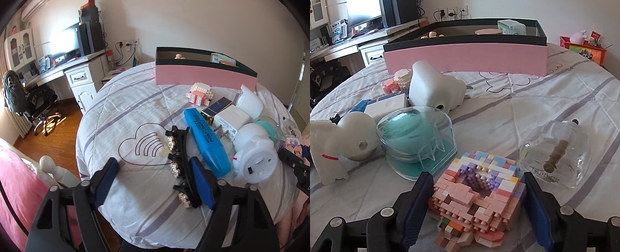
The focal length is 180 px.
the pastel brick model near (475, 203) z-depth (millimetres):
87
distance the pink box near (466, 59) to the pastel brick model near (475, 203) (millimetres):
232
the spot at (470, 13)–the spot at (552, 5) distance (millimetres):
644
farther one between the spot at (552, 5) and the pink box near (466, 59):
spot at (552, 5)
the spot at (361, 9)–the spot at (498, 146) distance (millimetres):
1907
